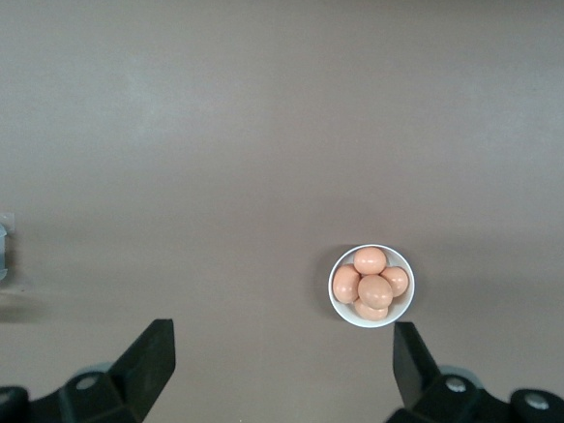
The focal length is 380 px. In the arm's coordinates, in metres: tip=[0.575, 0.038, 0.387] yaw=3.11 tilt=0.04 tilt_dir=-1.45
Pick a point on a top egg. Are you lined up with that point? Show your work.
Top egg: at (371, 259)
Going straight down, the gripper lands at: (303, 214)
Offset right in the image: about 0.092 m
Offset up in the image: about -0.058 m
Image right, in the arm's axes = (cos(yaw), sin(yaw)) = (cos(3.11), sin(3.11)) = (-1.000, 0.032)
Image up, in the arm's axes = (-sin(yaw), cos(yaw)) = (-0.032, -1.000)
Move = offset right * image right + offset up * image up = 0.092 * (-1.000, 0.032) + (-0.058) * (-0.032, -1.000) = (-0.090, 0.061) m
New position = tip + move = (0.575, 0.038) + (-0.090, 0.061) = (0.485, 0.099) m
Length of the move = sqrt((-0.090)^2 + 0.061^2) = 0.109 m
Lined up (within 0.02 m)? 0.109 >= 0.02, so no
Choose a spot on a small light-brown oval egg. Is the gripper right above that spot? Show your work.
Small light-brown oval egg: at (346, 278)
Going straight down, the gripper lands at: (303, 214)
Offset right in the image: about 0.060 m
Offset up in the image: about -0.085 m
Image right, in the arm's axes = (cos(yaw), sin(yaw)) = (cos(3.11), sin(3.11)) = (-1.000, 0.032)
Image up, in the arm's axes = (-sin(yaw), cos(yaw)) = (-0.032, -1.000)
Move = offset right * image right + offset up * image up = 0.060 * (-1.000, 0.032) + (-0.085) * (-0.032, -1.000) = (-0.057, 0.087) m
New position = tip + move = (0.575, 0.038) + (-0.057, 0.087) = (0.518, 0.125) m
Length of the move = sqrt((-0.057)^2 + 0.087^2) = 0.104 m
Lined up (within 0.02 m)? 0.104 >= 0.02, so no
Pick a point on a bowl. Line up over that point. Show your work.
Bowl: at (400, 303)
Going straight down, the gripper lands at: (303, 214)
Offset right in the image: about 0.135 m
Offset up in the image: about -0.124 m
Image right, in the arm's axes = (cos(yaw), sin(yaw)) = (cos(3.11), sin(3.11)) = (-1.000, 0.032)
Image up, in the arm's axes = (-sin(yaw), cos(yaw)) = (-0.032, -1.000)
Move = offset right * image right + offset up * image up = 0.135 * (-1.000, 0.032) + (-0.124) * (-0.032, -1.000) = (-0.131, 0.128) m
New position = tip + move = (0.575, 0.038) + (-0.131, 0.128) = (0.444, 0.166) m
Length of the move = sqrt((-0.131)^2 + 0.128^2) = 0.183 m
Lined up to begin with (within 0.02 m)? 0.183 >= 0.02, so no
